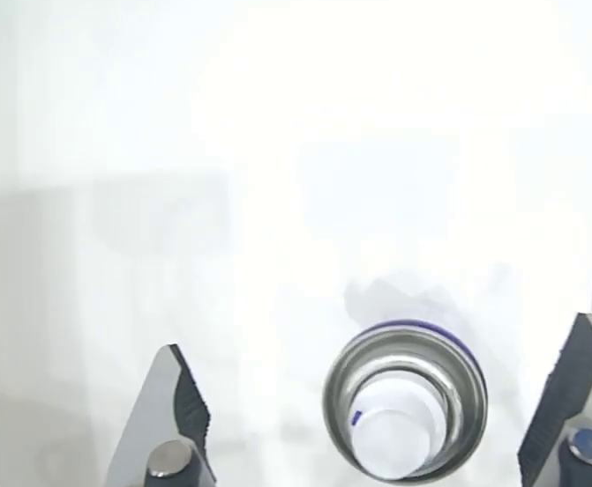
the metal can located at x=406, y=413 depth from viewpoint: 79 millimetres
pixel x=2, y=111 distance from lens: 262 millimetres
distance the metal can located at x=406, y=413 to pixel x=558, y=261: 122 millimetres
